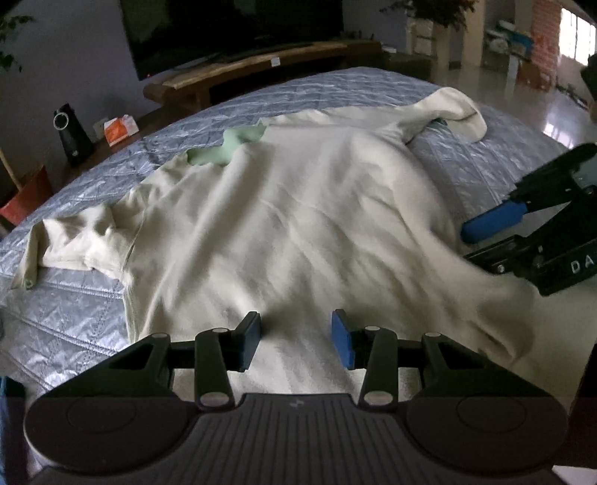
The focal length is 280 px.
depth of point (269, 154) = 29.4 cm.
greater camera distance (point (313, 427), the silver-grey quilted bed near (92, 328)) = The silver-grey quilted bed near (92, 328).
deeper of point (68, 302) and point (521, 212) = Point (68, 302).
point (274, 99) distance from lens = 46.2 cm.
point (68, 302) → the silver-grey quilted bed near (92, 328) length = 5.3 cm.
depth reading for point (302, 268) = 19.1 cm.
